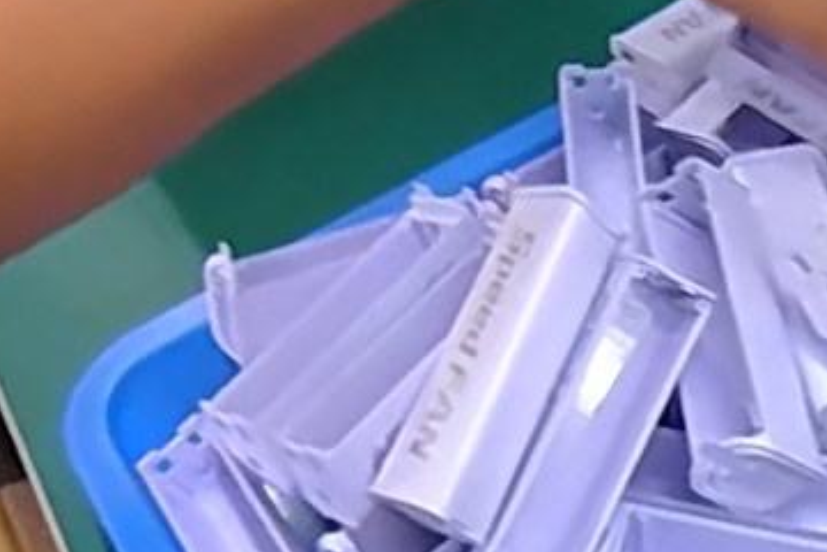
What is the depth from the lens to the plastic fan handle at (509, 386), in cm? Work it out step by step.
Opposite edges: (582, 196), (424, 523)
Physical size across the view ≈ 10.3 cm
Size in the image = √((582 - 424)² + (523 - 196)²) = 363 px
Focal length ≈ 1340 px
Distance from the camera = focal length × physical size / size in the image = 1340 × 10.3 / 363 = 38.0 cm
